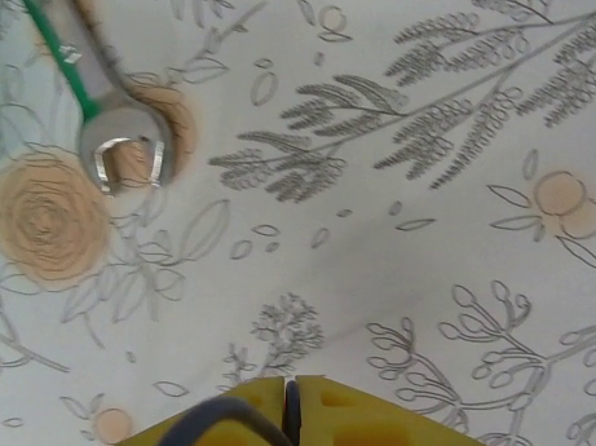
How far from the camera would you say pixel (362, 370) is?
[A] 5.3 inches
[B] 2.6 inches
A
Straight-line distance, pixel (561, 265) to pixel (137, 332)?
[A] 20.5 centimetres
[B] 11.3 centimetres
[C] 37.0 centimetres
B
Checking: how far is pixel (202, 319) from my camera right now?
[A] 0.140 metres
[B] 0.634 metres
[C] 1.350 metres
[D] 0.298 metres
A
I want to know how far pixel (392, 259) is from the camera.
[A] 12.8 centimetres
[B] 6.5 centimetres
A
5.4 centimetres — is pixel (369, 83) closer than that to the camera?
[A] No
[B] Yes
A
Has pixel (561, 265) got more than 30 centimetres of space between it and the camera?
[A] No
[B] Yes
A
